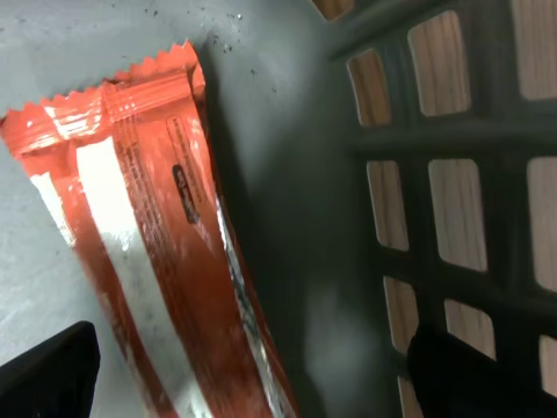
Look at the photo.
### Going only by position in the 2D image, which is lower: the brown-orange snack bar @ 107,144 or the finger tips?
the finger tips

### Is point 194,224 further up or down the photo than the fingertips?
up

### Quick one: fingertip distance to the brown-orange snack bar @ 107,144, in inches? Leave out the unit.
2.3

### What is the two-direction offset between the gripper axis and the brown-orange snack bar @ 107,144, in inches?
left: 1.3 and up: 1.9

